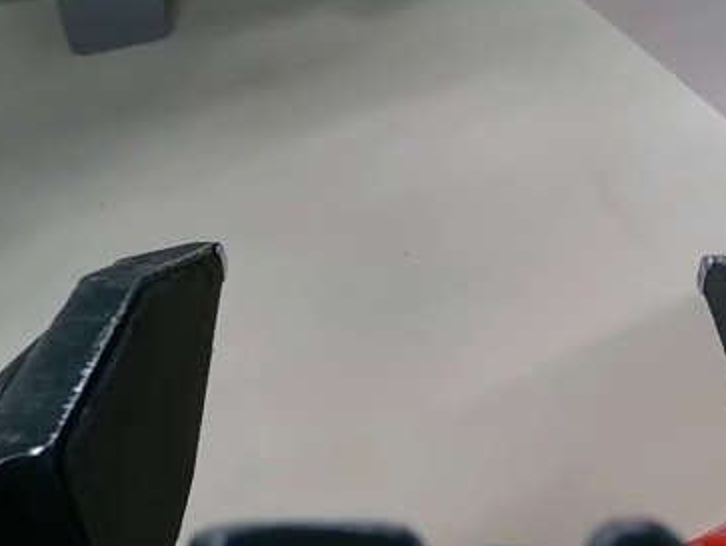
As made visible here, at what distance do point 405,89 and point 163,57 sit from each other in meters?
0.102

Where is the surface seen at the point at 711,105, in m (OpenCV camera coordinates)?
(0.153, -0.074, 0.335)

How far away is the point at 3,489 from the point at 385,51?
308mm

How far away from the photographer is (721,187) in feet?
0.982

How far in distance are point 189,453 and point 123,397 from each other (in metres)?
0.020

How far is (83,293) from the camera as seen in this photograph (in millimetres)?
76

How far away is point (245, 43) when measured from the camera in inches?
13.41

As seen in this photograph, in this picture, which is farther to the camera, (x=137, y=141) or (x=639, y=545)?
(x=137, y=141)

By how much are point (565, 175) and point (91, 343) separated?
0.838 feet

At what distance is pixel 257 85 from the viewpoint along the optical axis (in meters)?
0.325

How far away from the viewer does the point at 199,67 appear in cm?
33.0

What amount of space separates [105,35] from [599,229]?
7.99 inches

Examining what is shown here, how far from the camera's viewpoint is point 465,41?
0.352m

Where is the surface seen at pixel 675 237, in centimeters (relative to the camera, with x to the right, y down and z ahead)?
(11.4, -1.3, 28.2)

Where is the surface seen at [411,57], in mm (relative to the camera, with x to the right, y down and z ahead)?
(21, -95, 342)

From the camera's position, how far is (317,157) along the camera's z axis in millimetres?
301

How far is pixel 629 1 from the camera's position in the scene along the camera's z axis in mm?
384

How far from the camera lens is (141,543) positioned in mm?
72

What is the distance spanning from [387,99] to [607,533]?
0.927 ft

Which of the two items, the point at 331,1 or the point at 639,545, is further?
the point at 331,1
